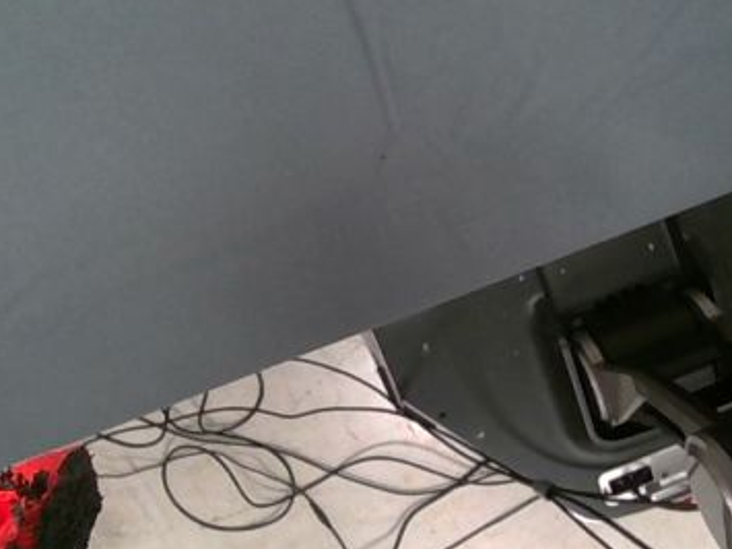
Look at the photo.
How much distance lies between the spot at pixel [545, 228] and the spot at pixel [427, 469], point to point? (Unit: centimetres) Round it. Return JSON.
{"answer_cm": 122}
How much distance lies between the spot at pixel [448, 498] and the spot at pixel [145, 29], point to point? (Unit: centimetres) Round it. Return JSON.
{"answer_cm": 134}
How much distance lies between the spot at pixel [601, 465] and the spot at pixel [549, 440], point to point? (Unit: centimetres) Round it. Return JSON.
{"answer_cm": 9}
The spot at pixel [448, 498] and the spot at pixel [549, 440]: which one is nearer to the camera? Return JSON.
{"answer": "spot at pixel [549, 440]"}
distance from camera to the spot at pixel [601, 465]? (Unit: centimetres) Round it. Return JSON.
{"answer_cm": 111}
